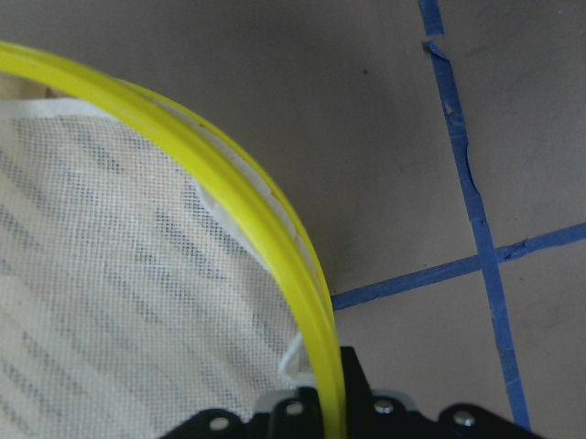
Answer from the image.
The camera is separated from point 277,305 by 15 cm.
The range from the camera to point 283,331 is 15 cm.
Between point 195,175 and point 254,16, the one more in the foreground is point 195,175.
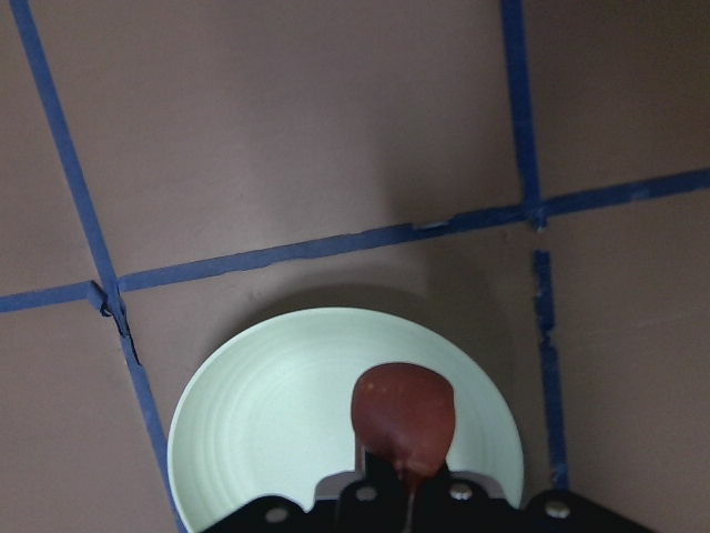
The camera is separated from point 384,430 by 13 cm.
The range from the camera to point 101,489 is 34 cm.
